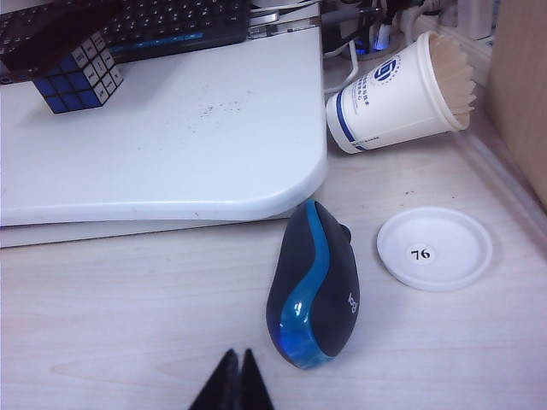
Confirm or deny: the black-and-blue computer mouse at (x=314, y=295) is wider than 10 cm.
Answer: no
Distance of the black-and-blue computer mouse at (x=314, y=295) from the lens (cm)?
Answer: 19.5 cm
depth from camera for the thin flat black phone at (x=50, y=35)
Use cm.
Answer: 36.5 cm
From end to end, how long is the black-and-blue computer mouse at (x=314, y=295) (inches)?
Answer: 3.4 in
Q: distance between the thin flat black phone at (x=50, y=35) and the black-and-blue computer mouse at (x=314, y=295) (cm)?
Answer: 35.2 cm
